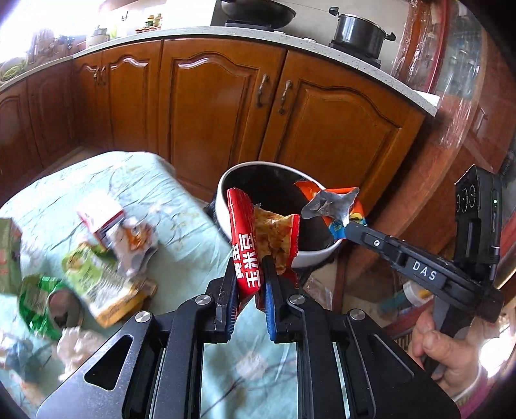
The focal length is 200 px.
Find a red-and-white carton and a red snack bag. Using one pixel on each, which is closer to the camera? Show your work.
Red-and-white carton: pixel (102, 216), depth ≈ 18.8 cm
Red snack bag: pixel (247, 238), depth ≈ 10.0 cm
Depths: 10.0 < 18.8
Closer: red snack bag
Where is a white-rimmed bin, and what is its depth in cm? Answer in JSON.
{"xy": [310, 256], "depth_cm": 21.8}
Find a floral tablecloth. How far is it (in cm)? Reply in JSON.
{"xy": [181, 209], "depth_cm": 26.5}
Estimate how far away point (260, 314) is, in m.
0.187
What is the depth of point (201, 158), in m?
0.756
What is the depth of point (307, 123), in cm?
53.5
